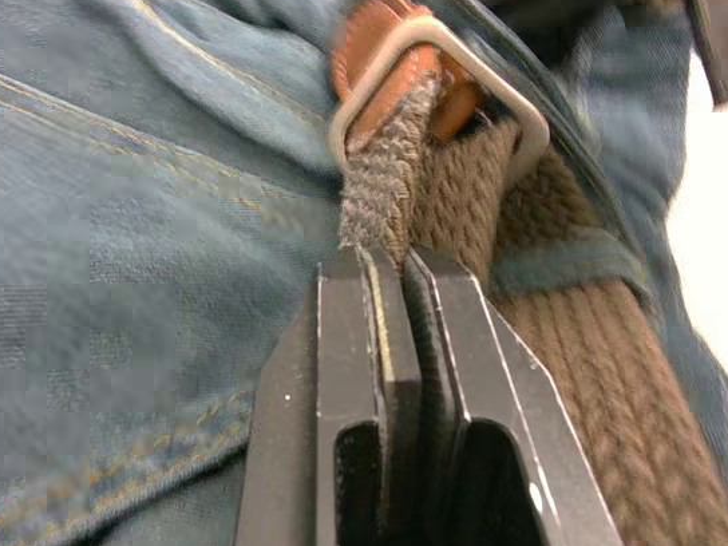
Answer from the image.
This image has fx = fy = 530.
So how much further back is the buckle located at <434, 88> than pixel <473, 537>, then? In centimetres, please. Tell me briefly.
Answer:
Approximately 4.2 cm.
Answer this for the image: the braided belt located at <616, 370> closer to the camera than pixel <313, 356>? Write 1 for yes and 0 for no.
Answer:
0
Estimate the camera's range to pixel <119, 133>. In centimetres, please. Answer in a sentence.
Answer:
I'd say 13.4 cm.
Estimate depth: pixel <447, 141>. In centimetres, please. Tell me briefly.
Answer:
Close to 11.1 cm.
